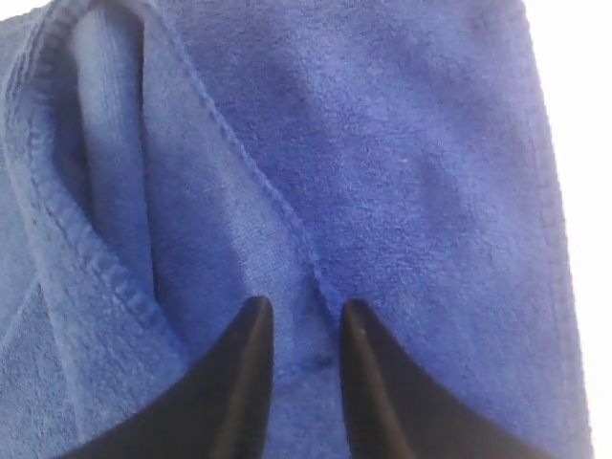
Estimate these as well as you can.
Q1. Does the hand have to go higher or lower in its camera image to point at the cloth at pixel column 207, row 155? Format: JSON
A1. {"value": "up"}

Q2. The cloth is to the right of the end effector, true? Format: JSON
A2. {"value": false}

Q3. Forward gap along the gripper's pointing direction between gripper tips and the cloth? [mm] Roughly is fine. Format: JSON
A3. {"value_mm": 38}

